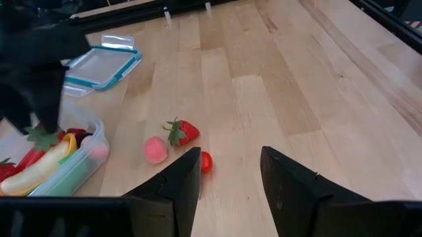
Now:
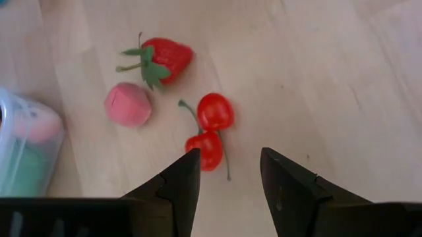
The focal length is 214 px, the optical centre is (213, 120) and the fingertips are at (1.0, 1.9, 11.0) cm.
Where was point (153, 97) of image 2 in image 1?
[169, 151]
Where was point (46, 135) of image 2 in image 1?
[99, 155]
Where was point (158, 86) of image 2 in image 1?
[176, 143]
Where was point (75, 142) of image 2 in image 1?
[109, 165]
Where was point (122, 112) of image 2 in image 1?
[152, 150]
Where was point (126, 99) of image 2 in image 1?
[158, 144]
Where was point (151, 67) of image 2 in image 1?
[177, 131]
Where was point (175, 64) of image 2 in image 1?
[189, 134]
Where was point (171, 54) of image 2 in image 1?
[189, 129]
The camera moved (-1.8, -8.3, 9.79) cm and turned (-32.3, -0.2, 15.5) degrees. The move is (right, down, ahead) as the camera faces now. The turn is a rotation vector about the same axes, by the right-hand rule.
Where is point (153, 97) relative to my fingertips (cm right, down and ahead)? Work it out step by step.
Match in image 1: (169, 151)
Lens distortion: small
With the camera's turn undone = (169, 151) rotated by (32.3, 0.2, -15.5) degrees = (160, 38)
Shift in y = 38 − 97 = -59 px
Pixels from centre = 38 − 120 = -82 px
Depth = (focal length × move down − pixels from centre × move ahead) / shift = (214 × (-8.3) − (-82) × 9.79) / (-59) = (-1776.2 − (-802.78)) / (-59) = -973.42 / (-59) = 16.5 cm
Right of the camera = (x − centre x) × depth / focal length = (153 − 213) × 16.5 / 214 = -4.6 cm
Down from the camera = (y − centre y) × depth / focal length = (97 − 120) × 16.5 / 214 = -1.8 cm
Offset = (right, down, depth) − fingertips = (-4.6, -1.8, 16.5) − (1.0, 1.9, 11.0) = (-5.6, -3.7, 5.5) cm
Between the fingers? no
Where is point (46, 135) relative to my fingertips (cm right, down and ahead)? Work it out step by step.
Match in image 1: (99, 155)
Lens distortion: small
With the camera's turn undone = (99, 155) rotated by (32.3, 0.2, -15.5) degrees = (94, 63)
Shift in y = 63 − 135 = -72 px
Pixels from centre = 63 − 120 = -57 px
Depth = (focal length × move down − pixels from centre × move ahead) / shift = (214 × (-8.3) − (-57) × 9.79) / (-72) = (-1776.2 − (-558.03)) / (-72) = -1218.17 / (-72) = 16.9 cm
Right of the camera = (x − centre x) × depth / focal length = (46 − 213) × 16.9 / 214 = -13.2 cm
Down from the camera = (y − centre y) × depth / focal length = (135 − 120) × 16.9 / 214 = 1.2 cm
Offset = (right, down, depth) − fingertips = (-13.2, 1.2, 16.9) − (1.0, 1.9, 11.0) = (-14.2, -0.7, 5.9) cm
Between the fingers? no
